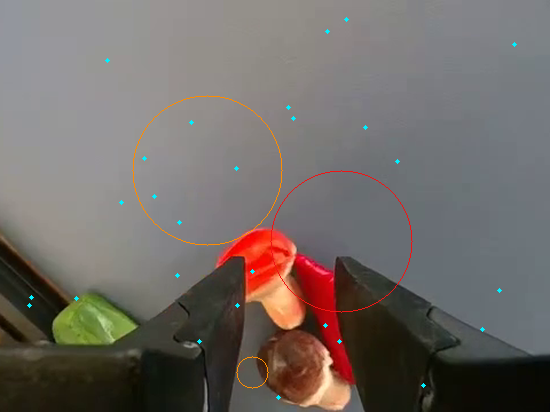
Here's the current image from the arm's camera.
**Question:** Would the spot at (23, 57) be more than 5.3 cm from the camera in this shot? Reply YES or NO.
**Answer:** YES

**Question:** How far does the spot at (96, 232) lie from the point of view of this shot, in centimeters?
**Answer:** 14.8 cm

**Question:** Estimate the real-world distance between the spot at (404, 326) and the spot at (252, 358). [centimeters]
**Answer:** 10.4 cm

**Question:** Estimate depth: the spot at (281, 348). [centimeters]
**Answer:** 12.8 cm

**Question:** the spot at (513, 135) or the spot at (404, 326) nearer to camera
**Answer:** The spot at (404, 326)

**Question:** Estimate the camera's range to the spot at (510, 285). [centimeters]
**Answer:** 13.7 cm

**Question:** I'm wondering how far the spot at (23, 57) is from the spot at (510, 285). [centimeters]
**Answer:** 19.6 cm

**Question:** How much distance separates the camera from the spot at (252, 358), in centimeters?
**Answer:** 15.5 cm

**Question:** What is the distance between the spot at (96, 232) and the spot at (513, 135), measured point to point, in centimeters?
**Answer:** 15.5 cm

